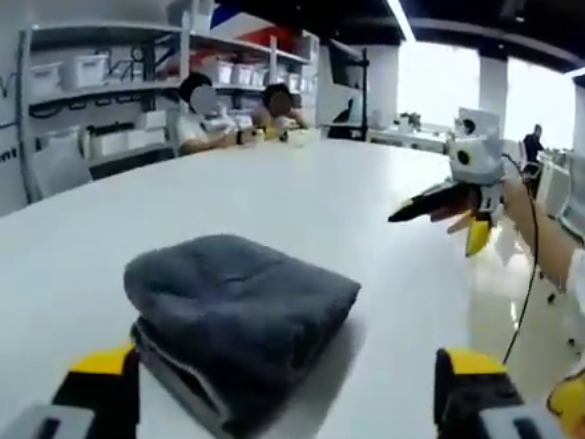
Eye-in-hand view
distance camera the dark grey plush towel at [237, 329]
I need it in m.
0.184
distance from camera to the spot at [360, 325] in m?
0.285
Depth reading at the spot at [190, 202] in m?
0.647
Is the spot at [202, 71] farther from the camera than the spot at [107, 339], or is it the other way around?
spot at [202, 71]
